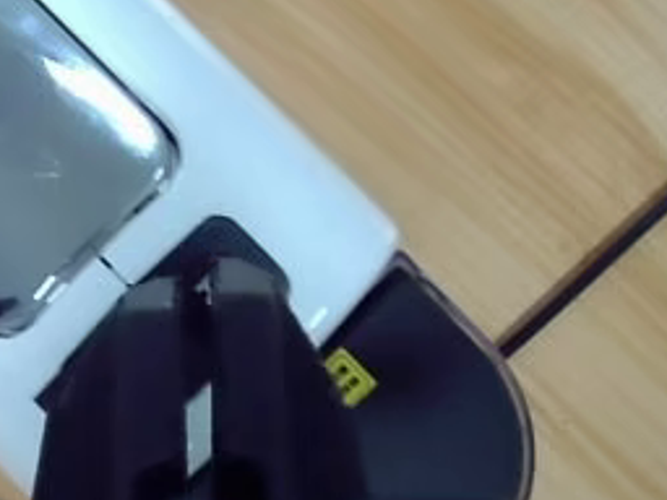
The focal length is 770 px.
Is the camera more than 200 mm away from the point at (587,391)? yes
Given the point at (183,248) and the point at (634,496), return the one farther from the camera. the point at (634,496)
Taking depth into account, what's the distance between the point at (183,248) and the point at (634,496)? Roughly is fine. 309 mm
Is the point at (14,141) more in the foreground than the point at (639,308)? yes
